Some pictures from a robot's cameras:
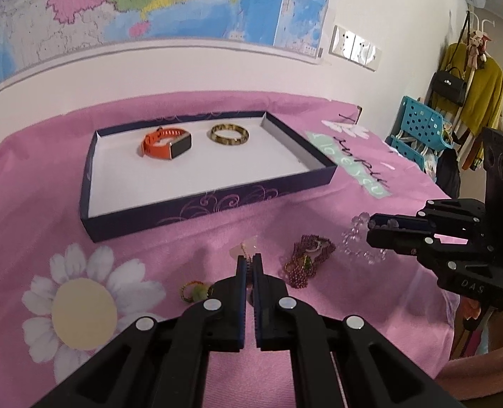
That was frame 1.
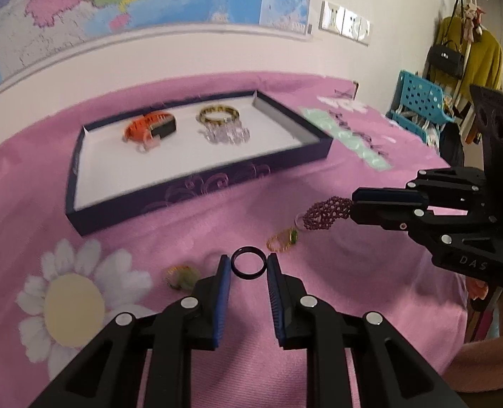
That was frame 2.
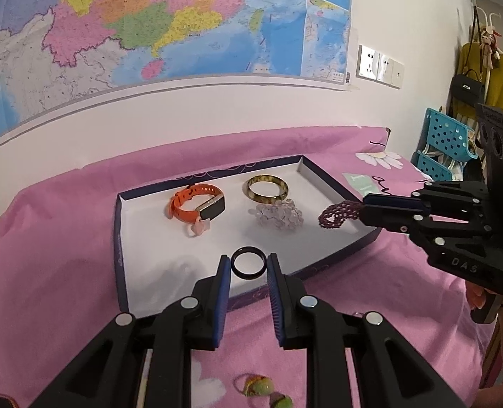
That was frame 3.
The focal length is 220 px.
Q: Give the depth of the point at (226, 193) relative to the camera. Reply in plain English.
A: The camera is 0.310 m from the point at (226, 193).
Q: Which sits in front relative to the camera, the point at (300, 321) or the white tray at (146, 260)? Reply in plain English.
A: The point at (300, 321) is in front.
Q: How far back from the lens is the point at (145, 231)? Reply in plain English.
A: Roughly 0.243 m.
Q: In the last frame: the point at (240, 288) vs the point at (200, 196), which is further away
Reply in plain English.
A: Farther: the point at (200, 196)
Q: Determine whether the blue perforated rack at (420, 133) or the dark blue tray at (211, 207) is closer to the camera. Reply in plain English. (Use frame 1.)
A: The dark blue tray sits closer.
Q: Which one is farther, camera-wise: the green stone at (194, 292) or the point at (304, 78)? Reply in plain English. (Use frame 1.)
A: The point at (304, 78).
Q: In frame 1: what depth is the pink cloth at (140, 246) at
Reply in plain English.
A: The pink cloth at (140, 246) sits about 0.170 m away.
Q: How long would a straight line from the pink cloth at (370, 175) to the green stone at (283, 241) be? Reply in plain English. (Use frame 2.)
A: 0.171 m or so.
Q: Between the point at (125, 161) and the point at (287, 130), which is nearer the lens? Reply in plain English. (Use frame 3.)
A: That's the point at (125, 161).
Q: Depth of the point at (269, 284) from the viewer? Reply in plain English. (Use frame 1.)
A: The point at (269, 284) sits about 0.094 m away.
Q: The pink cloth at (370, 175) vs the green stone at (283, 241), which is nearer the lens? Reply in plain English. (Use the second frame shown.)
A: Going with the green stone.
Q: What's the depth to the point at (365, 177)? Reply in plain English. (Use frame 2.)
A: I'd say 0.255 m.
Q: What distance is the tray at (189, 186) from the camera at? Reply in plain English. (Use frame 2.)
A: Around 0.184 m.
